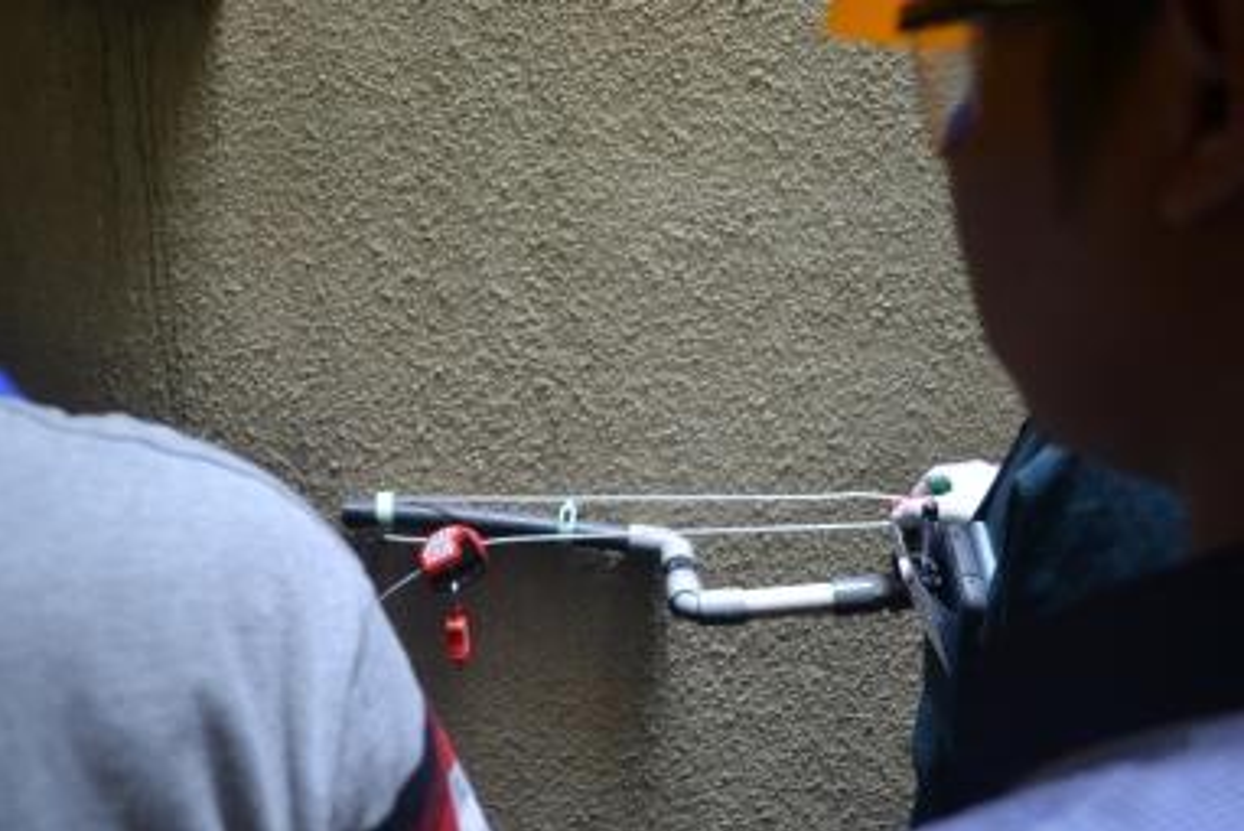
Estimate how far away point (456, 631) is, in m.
1.230
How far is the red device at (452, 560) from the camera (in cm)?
124.0
